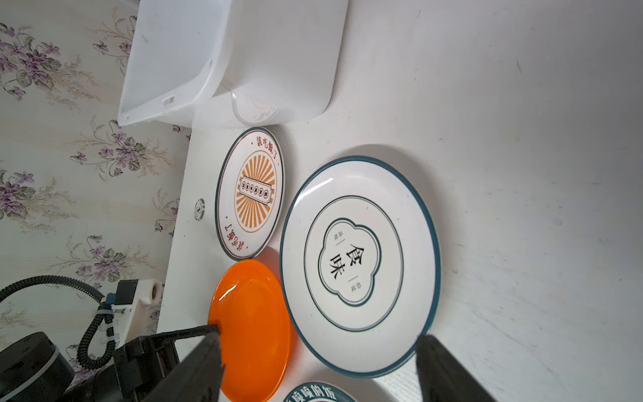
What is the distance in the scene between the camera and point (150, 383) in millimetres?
312

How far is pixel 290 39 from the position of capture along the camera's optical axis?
0.798 feet

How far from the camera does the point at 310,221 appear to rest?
304 mm

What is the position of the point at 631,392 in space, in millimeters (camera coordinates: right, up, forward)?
(154, -89, 142)

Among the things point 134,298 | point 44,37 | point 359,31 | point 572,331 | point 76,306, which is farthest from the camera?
point 76,306

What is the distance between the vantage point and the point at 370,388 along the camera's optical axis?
24.1cm

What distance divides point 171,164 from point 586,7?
0.725 meters

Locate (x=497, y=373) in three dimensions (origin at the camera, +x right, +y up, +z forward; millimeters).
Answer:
(112, -103, 180)

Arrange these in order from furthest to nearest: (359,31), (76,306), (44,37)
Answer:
(76,306)
(44,37)
(359,31)

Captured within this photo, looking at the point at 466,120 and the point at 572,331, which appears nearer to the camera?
the point at 572,331

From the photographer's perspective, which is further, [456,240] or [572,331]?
[456,240]

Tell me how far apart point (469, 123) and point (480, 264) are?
9.7 cm

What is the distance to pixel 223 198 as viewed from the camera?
442mm

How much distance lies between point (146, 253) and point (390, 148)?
2.080ft

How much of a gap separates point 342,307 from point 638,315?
0.190m

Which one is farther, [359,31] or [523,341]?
[359,31]

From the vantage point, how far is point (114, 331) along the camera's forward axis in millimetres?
334

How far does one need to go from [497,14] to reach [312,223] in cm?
23.2

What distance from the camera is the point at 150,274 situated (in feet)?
2.121

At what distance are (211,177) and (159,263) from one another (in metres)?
0.300

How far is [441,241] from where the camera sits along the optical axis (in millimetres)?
214

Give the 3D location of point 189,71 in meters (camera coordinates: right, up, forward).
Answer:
(-0.268, 0.246, 0.539)

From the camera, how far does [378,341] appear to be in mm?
231
